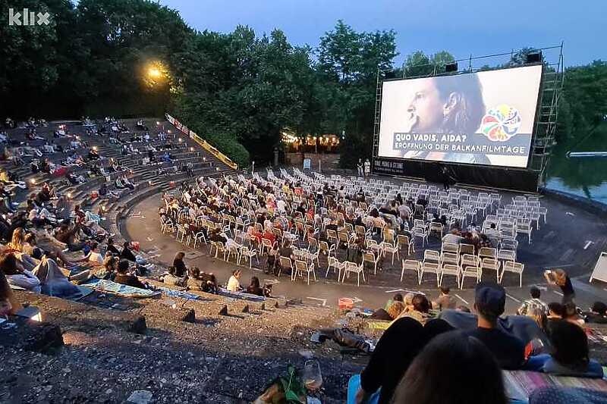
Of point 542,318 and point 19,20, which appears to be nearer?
point 542,318

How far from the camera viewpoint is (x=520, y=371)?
8.43ft

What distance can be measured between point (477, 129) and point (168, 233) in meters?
14.2

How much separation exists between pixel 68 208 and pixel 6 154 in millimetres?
4872

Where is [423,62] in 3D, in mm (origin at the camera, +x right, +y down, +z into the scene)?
(11844, -13836, 38625)

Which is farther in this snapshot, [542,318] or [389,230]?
[389,230]

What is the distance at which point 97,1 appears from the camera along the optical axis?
30.3 meters

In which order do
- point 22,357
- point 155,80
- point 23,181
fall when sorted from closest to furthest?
point 22,357 < point 23,181 < point 155,80

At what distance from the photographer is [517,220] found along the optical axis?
12.9m

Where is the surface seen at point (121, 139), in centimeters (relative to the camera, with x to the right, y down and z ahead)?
(-1179, -402, 2519)

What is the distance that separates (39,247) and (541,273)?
1186cm

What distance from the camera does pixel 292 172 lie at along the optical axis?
28859 millimetres

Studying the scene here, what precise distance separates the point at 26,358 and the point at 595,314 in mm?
7463

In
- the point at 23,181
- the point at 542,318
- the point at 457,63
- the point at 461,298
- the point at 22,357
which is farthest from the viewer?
the point at 457,63

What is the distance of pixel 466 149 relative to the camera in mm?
18625

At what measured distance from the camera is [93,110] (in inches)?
1253

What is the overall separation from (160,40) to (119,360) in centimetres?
3550

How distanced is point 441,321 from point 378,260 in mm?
8450

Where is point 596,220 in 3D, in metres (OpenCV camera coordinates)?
(11.17, 0.72, 14.84)

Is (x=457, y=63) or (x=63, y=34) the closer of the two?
(x=457, y=63)

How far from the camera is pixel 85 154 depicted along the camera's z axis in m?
21.0

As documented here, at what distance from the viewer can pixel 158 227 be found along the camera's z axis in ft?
47.5

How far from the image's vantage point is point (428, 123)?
2008 centimetres
